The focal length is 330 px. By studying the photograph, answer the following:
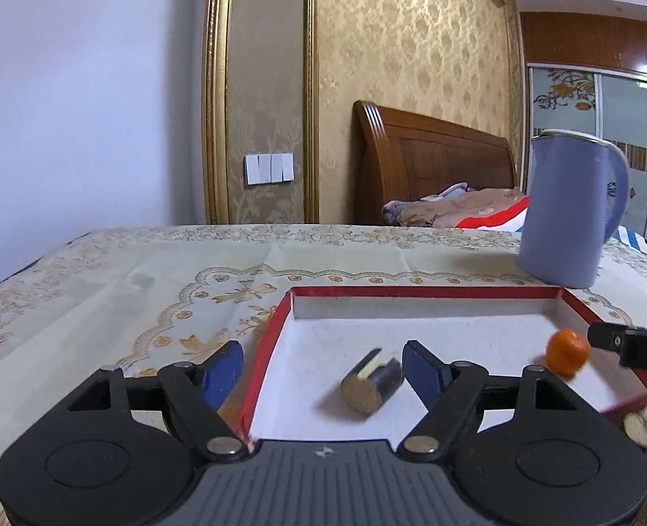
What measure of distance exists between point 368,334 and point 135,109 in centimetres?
88.0

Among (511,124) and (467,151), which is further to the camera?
(511,124)

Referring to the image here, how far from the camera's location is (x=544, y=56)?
8.275ft

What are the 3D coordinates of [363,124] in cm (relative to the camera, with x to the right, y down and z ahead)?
(15.7, -54.4, 123.6)

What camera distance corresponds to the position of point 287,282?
0.427 m

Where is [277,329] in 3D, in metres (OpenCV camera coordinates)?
(-0.039, 0.056, 0.278)

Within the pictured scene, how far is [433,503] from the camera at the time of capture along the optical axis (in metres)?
0.043

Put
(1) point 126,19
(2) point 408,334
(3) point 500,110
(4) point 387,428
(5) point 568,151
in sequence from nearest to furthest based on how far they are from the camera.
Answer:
(4) point 387,428
(2) point 408,334
(5) point 568,151
(1) point 126,19
(3) point 500,110

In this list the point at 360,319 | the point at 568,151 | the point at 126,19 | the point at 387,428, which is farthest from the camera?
the point at 126,19

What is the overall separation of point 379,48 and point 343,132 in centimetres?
47.6

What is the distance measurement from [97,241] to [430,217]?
102.5cm

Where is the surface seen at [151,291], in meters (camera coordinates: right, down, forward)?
(-0.220, 0.036, 0.390)

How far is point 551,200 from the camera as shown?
1.361 ft

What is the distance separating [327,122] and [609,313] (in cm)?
110.3

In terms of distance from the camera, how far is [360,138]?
1.312 metres

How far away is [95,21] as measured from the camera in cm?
57.9

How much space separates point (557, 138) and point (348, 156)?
96.8cm

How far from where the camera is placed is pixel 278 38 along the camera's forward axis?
2.951 feet

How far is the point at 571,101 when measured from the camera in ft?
8.193

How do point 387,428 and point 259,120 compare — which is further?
point 259,120

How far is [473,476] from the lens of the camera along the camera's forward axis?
0.047 meters

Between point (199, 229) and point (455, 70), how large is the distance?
184.7 cm

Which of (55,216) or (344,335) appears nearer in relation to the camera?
(344,335)
